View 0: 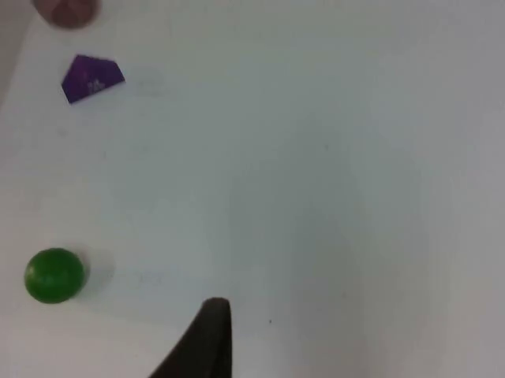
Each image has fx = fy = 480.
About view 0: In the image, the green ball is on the left.
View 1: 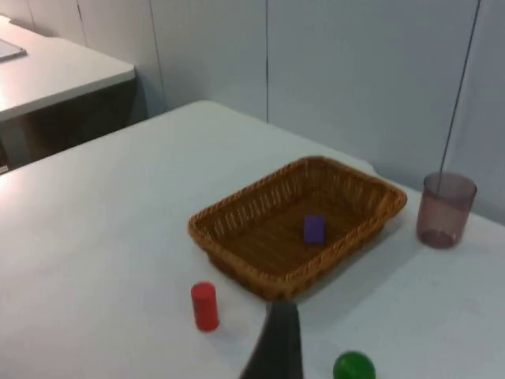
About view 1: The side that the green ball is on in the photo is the right.
